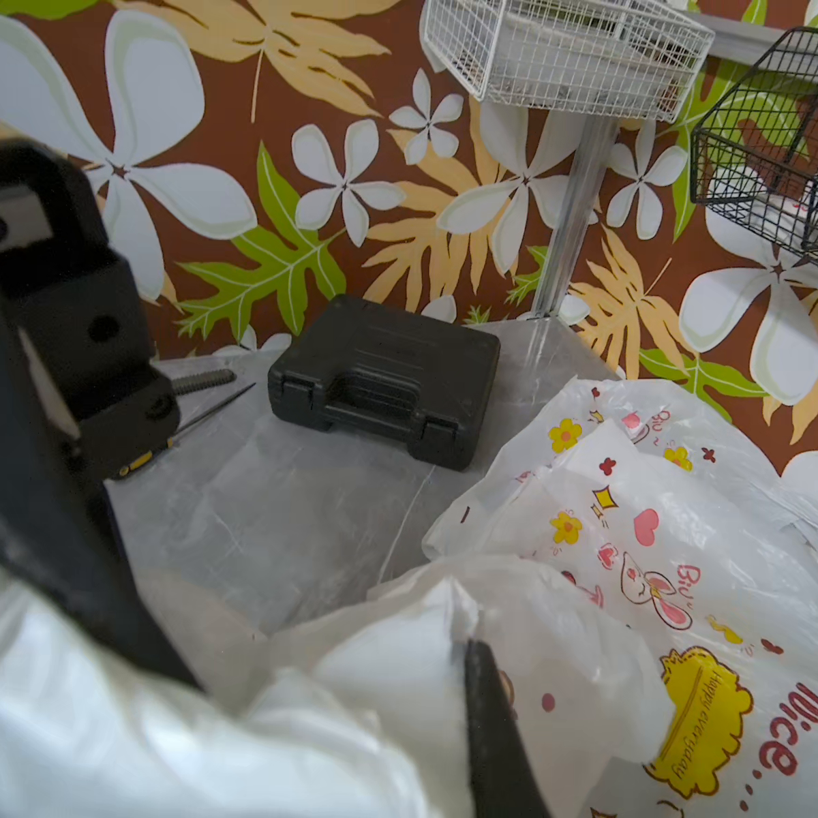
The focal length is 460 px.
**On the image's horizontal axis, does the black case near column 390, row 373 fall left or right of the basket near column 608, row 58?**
left

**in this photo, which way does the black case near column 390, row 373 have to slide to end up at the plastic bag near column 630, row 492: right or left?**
right

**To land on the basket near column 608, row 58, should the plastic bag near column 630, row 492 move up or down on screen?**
up

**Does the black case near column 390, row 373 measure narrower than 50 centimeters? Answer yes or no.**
yes

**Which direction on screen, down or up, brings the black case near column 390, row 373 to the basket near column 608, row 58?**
up

